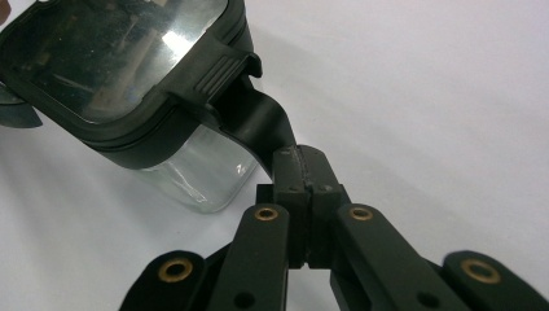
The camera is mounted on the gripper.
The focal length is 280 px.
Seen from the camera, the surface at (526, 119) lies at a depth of 14.4 centimeters.
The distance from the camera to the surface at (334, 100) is 17.4 centimeters.
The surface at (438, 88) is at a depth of 16.3 centimeters.
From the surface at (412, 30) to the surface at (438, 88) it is 5.1 centimeters.
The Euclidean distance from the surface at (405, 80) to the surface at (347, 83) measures 3.4 centimeters.
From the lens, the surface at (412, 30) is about 18.7 centimeters away.
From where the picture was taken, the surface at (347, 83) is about 17.8 centimeters away.
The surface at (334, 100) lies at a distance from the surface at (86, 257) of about 17.2 centimeters.
